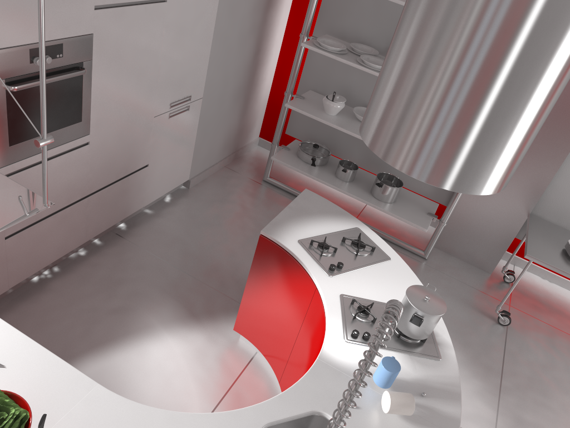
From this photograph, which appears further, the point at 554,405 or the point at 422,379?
the point at 554,405

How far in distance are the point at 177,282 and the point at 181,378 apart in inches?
30.6

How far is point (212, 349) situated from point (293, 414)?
1336mm

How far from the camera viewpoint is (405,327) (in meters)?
2.19

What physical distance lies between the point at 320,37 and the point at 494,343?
2.79 m

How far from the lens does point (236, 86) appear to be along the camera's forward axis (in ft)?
14.3

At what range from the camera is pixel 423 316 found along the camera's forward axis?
2.12 meters

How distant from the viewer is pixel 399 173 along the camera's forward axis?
4.53 meters

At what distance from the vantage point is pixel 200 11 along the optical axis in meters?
3.37

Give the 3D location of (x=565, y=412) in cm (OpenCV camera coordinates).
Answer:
(189, 134, 333)

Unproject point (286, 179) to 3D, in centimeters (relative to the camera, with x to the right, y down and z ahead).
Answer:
(2, -34, 495)

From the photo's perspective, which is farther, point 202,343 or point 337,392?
point 202,343

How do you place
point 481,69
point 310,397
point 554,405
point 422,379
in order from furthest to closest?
1. point 554,405
2. point 422,379
3. point 310,397
4. point 481,69

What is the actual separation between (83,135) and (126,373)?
138 centimetres

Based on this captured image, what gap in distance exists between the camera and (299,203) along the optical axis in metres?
2.96

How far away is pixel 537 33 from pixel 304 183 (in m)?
3.55

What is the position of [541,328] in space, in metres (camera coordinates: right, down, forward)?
(2.09, 0.93, 4.02)

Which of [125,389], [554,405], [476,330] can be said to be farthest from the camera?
[476,330]

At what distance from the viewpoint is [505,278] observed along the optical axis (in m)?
4.41

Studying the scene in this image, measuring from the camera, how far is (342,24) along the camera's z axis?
13.8ft

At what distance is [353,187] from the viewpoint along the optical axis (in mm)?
4289

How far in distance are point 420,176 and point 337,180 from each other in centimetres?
252

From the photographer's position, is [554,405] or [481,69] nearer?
[481,69]
